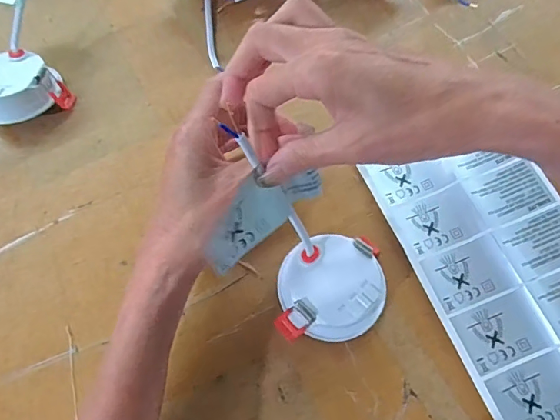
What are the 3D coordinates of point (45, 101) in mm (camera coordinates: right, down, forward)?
(-192, -89, 374)

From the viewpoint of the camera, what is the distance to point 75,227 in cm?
35.0

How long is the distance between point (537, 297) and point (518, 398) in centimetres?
6.6

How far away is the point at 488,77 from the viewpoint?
212 mm

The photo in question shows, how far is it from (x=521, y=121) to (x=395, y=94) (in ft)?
0.183

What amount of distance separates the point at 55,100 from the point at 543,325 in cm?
40.2

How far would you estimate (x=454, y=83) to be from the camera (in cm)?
20.7

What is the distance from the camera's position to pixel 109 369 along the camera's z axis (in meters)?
0.241

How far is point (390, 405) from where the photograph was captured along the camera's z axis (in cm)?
29.2

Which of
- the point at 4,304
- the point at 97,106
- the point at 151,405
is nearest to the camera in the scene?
the point at 151,405

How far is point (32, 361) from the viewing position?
313mm

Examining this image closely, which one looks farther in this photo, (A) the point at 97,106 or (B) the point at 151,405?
(A) the point at 97,106

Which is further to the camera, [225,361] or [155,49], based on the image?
[155,49]

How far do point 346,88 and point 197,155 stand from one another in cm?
10.0

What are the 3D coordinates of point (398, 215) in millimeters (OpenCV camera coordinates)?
(87, 4, 339)

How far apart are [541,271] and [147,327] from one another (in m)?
0.265

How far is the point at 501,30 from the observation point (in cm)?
40.9

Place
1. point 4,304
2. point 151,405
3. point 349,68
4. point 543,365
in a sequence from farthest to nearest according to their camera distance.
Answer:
point 4,304
point 543,365
point 151,405
point 349,68

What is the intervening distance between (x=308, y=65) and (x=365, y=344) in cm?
18.8

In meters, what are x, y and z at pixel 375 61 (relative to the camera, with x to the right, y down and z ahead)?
(0.044, -0.068, 0.212)

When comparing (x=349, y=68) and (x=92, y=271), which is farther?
(x=92, y=271)

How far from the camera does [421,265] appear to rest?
0.322 m

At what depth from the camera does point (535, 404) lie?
29.0cm
